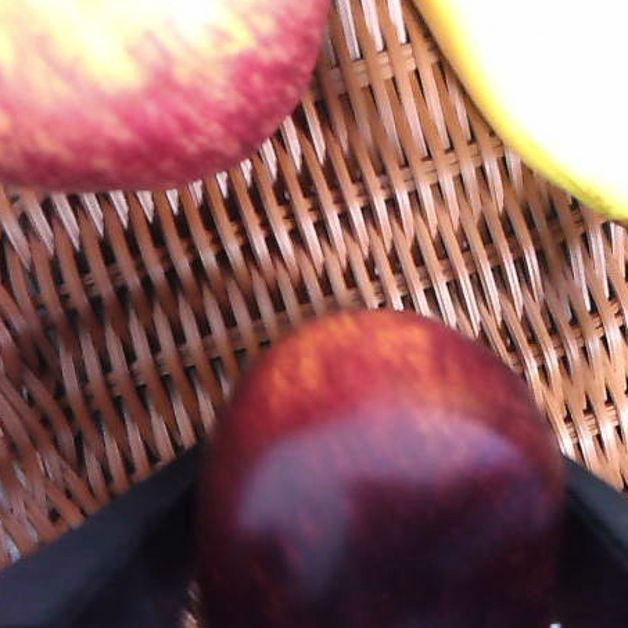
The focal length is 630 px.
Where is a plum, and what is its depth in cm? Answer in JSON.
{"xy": [381, 476], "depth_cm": 7.8}
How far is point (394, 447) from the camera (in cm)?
7.9
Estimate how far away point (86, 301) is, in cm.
12.9
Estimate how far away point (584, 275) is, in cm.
14.1
